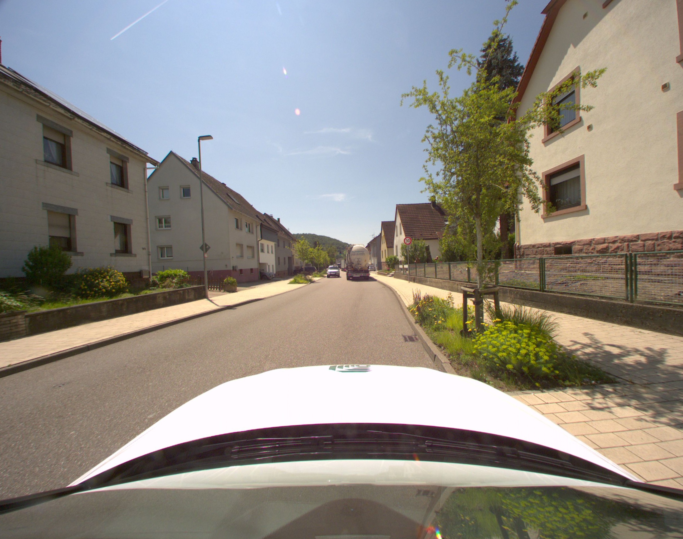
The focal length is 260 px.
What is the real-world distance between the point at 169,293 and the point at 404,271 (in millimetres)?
17475

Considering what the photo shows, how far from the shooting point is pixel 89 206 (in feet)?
34.4

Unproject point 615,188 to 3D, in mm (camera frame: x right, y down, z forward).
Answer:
(7631, -2223, 7239)

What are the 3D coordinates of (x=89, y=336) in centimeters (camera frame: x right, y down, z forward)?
(-557, 147, 555)

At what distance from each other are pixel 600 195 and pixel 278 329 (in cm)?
1009

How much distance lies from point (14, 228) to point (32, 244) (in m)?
0.66

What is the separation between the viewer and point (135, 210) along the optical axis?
42.0 feet

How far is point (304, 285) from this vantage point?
2128 centimetres

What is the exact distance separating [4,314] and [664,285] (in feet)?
45.6

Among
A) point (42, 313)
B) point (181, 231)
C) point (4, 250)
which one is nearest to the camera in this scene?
point (42, 313)

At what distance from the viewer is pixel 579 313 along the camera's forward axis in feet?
18.4

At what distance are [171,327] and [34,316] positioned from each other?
276 cm

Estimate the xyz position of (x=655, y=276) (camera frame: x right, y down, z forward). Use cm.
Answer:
(727, 20, 601)

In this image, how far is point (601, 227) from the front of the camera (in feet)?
25.3

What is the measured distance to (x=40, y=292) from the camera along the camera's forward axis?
25.0ft

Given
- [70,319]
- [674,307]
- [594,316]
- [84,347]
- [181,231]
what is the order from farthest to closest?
1. [181,231]
2. [70,319]
3. [594,316]
4. [84,347]
5. [674,307]

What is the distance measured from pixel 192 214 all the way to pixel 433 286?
21.7 m

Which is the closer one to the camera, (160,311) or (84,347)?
(84,347)

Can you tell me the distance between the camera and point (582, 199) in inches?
324

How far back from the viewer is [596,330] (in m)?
4.54

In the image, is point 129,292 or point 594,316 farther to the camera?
point 129,292

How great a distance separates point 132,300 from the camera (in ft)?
28.4

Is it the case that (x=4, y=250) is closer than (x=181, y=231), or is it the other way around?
(x=4, y=250)
